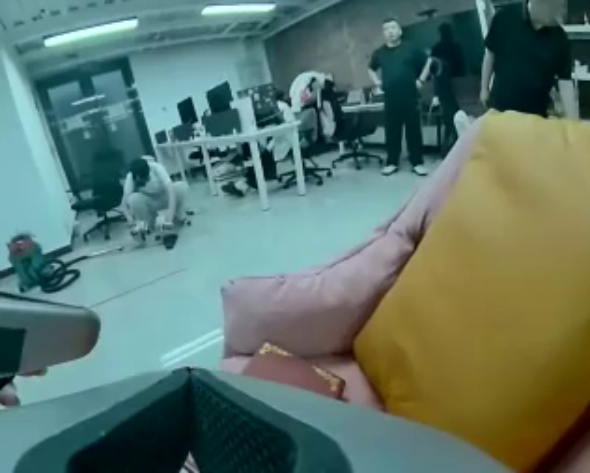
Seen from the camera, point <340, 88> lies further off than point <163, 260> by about 256 cm.
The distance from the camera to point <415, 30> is 305 cm.
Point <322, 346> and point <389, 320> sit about 16 cm from each other.
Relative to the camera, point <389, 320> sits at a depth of 48 cm.
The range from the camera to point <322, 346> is 57 cm.
